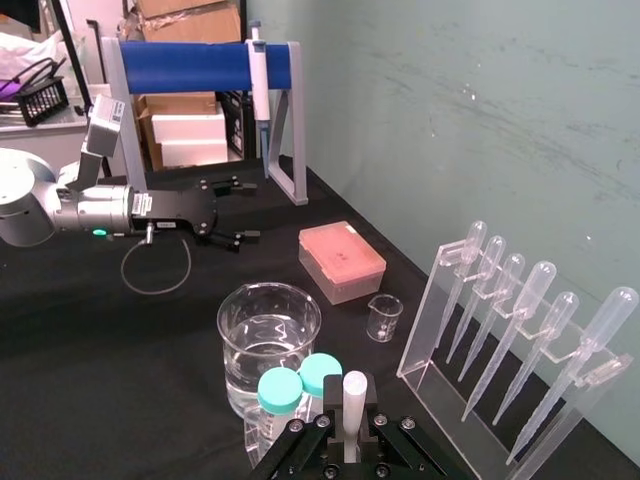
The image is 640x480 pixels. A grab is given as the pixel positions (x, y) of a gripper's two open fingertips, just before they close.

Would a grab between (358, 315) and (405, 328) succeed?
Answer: Yes

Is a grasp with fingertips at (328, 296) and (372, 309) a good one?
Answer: No

